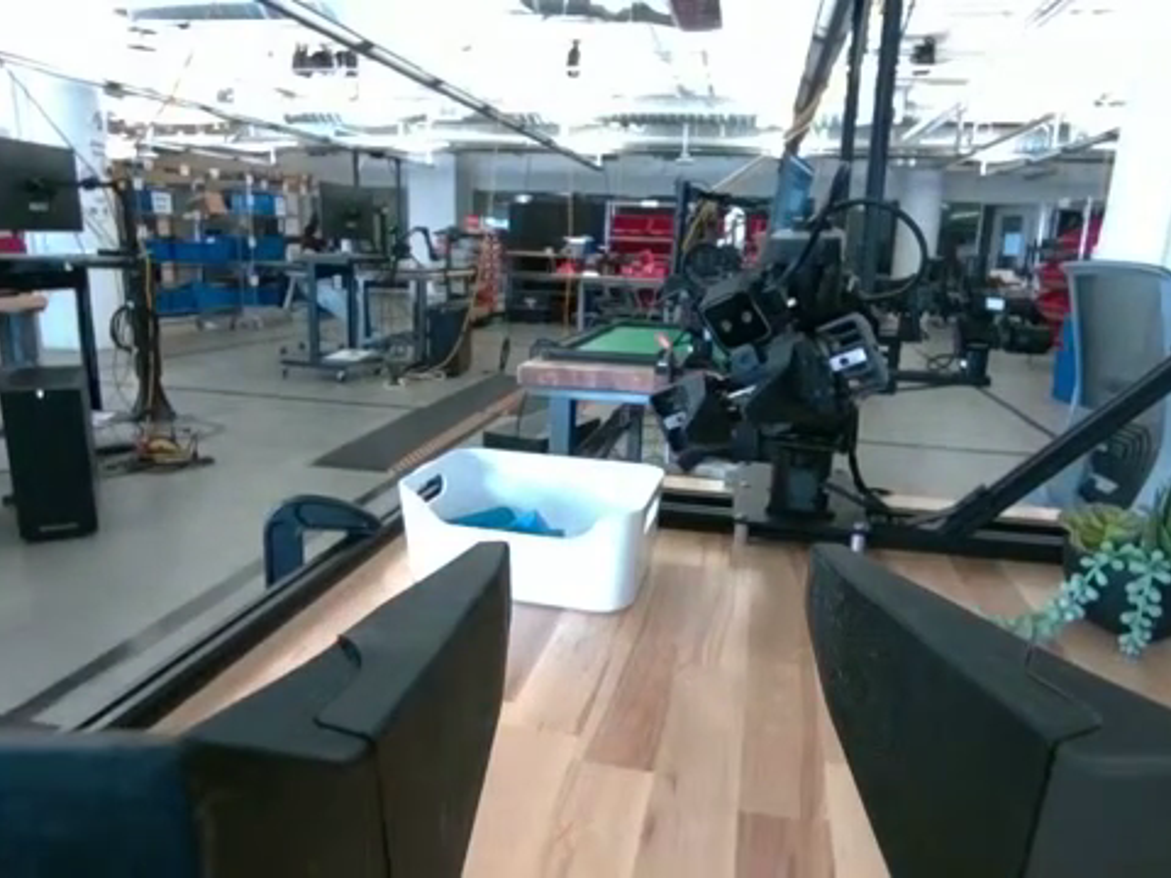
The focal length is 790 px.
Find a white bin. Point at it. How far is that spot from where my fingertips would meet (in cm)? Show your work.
Where the fingertips would meet: pixel (673, 584), depth ≈ 11.0 cm
White bin: pixel (576, 571), depth ≈ 58.9 cm
Ahead = object depth − fingertip depth = 58.9 − 11.0 = 47.9 cm
Right of the fingertips ≈ -2.7 cm
Down from the fingertips ≈ 7.4 cm
Total distance = √(ahead² + right² + down²) = √(47.9² + (-2.7)² + 7.4²) = 48.5 cm
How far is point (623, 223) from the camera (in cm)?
504.1
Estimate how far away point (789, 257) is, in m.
0.624
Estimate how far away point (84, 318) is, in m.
3.816
